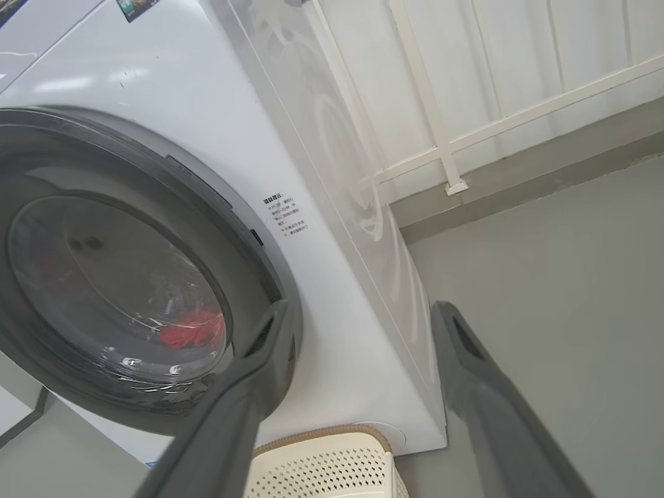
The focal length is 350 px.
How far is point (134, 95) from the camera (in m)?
0.321
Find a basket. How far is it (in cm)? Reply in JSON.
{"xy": [325, 468], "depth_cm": 60.0}
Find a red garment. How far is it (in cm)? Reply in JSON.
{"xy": [199, 328], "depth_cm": 58.2}
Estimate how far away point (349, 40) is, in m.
1.153
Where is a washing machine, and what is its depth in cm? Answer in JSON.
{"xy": [139, 199], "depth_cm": 33.5}
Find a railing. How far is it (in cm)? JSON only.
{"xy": [447, 146], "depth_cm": 120.8}
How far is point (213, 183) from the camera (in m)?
0.341
